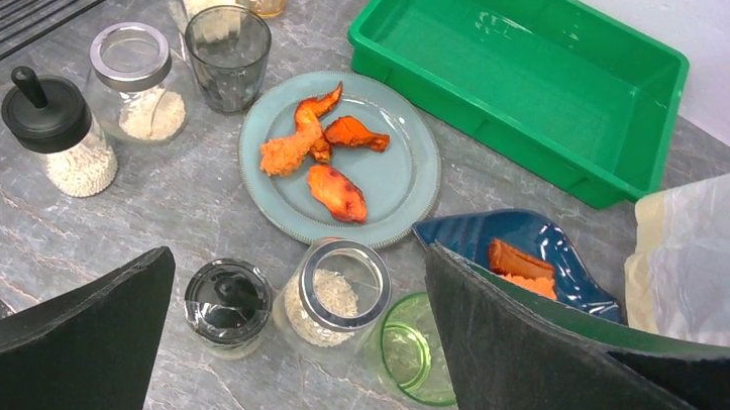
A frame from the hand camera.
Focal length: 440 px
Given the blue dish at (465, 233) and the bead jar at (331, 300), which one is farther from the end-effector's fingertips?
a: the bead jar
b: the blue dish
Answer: b: the blue dish
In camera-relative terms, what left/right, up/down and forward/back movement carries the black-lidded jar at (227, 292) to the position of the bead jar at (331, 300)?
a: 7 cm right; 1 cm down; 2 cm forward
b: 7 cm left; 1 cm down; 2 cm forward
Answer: a: 7 cm right; 1 cm down; 2 cm forward
